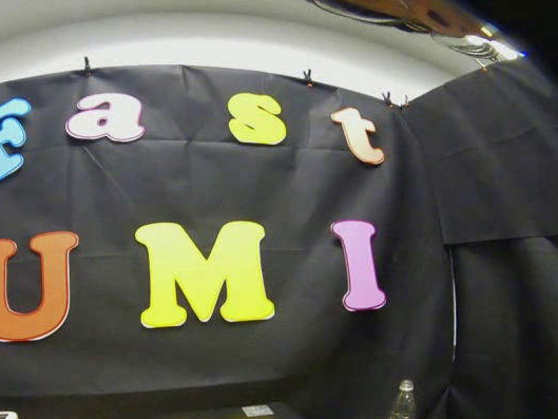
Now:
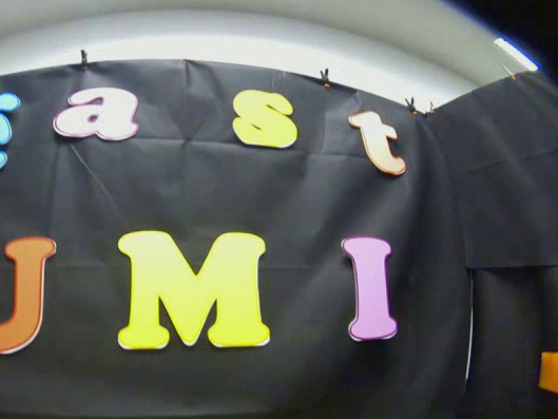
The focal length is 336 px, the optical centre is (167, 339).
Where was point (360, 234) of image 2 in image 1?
[347, 218]
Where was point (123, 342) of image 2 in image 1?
[146, 322]
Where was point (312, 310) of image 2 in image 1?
[310, 286]
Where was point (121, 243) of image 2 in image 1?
[138, 234]
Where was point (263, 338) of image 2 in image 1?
[269, 312]
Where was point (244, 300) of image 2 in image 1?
[250, 279]
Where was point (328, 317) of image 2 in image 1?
[324, 291]
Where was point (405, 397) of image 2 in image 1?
[400, 360]
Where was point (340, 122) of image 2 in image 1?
[323, 119]
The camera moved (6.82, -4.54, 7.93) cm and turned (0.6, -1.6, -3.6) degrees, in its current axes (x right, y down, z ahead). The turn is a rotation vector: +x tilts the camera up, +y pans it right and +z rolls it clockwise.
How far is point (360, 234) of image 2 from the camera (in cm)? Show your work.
Match in image 1: (347, 218)
Lens distortion: too large to triangulate
Estimated depth ≈ 71.2 cm
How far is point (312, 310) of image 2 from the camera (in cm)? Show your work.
Match in image 1: (310, 286)
Lens distortion: too large to triangulate
Estimated depth ≈ 71.0 cm
